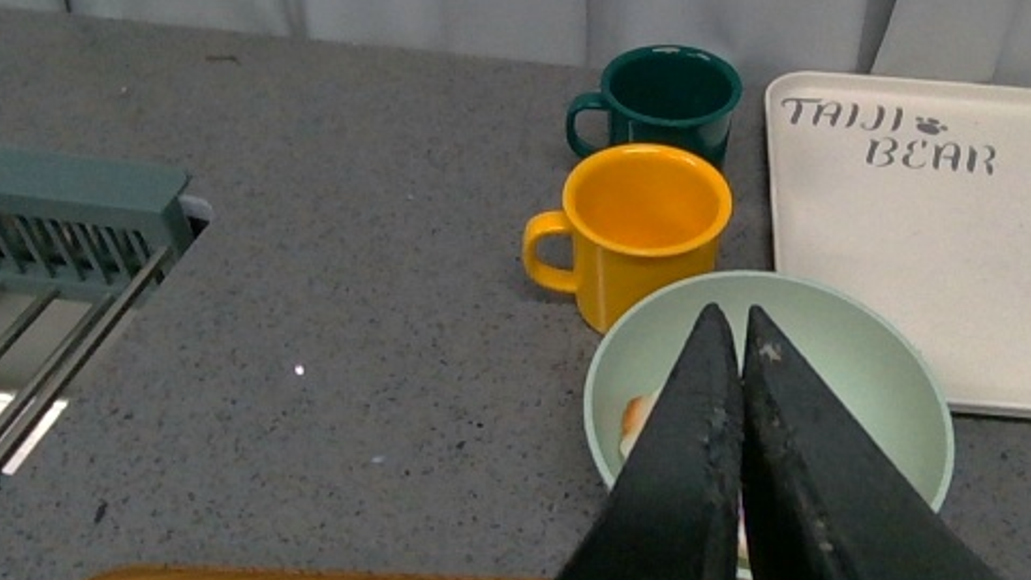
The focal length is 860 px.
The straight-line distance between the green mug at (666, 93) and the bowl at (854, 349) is 20cm.
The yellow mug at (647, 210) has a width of 9cm.
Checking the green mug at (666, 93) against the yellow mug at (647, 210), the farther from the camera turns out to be the green mug.
